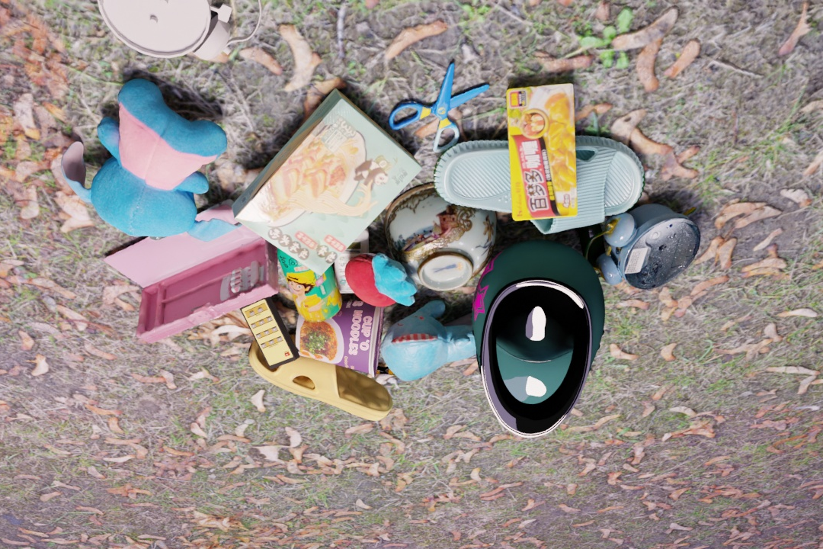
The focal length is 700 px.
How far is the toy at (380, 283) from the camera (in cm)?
95.4
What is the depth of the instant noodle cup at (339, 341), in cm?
106.6
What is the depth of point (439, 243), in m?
0.899
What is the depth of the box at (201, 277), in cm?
96.8
